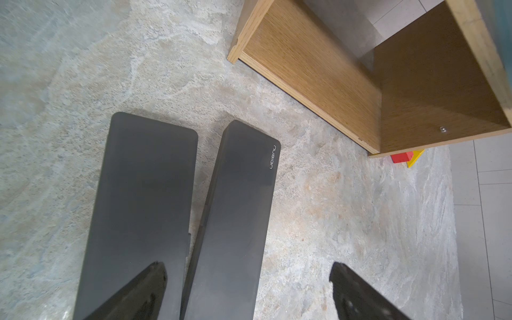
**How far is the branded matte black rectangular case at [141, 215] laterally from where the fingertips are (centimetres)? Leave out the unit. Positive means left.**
8.4

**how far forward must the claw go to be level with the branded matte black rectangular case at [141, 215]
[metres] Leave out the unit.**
0.047

